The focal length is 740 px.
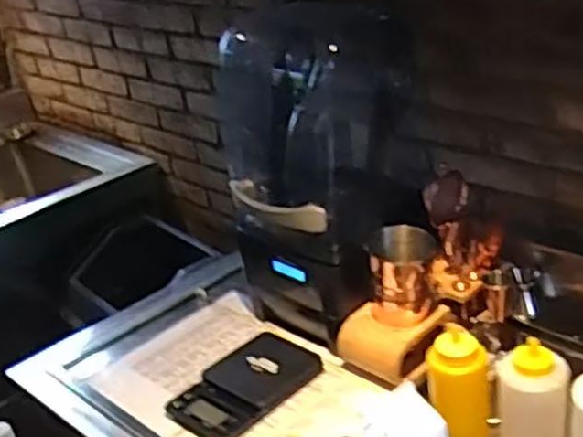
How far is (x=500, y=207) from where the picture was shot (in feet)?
3.647

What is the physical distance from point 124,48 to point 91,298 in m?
0.551

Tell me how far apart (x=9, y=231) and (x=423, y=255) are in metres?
1.152

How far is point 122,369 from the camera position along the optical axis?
3.653 feet

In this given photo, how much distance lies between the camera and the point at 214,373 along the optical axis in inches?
40.07

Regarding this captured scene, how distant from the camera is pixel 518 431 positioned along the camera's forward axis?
72.6 cm

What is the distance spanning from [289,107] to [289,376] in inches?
15.68

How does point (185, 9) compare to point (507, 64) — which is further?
point (185, 9)

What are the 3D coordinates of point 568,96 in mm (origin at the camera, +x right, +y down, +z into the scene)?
(377, -168, 973)

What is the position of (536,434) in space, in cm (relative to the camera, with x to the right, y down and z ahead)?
(24.9, 22.1, 71.2)

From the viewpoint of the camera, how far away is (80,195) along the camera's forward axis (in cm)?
183.2

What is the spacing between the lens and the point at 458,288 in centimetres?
101.9

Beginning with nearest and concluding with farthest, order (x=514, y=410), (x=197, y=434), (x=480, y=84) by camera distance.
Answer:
(x=514, y=410), (x=197, y=434), (x=480, y=84)

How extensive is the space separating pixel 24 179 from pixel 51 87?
0.268 meters

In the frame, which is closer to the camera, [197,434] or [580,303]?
[197,434]

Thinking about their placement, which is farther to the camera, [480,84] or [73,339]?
[73,339]

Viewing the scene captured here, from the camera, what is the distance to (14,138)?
208.1 cm

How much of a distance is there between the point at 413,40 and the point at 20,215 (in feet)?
3.547

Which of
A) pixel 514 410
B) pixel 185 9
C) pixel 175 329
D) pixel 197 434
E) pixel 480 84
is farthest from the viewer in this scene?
pixel 185 9

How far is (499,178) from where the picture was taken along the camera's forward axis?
43.21 inches

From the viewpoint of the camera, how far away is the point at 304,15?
1.063 metres

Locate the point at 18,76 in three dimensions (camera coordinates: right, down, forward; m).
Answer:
(-0.704, -0.368, 2.099)

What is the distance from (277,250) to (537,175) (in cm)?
39.8
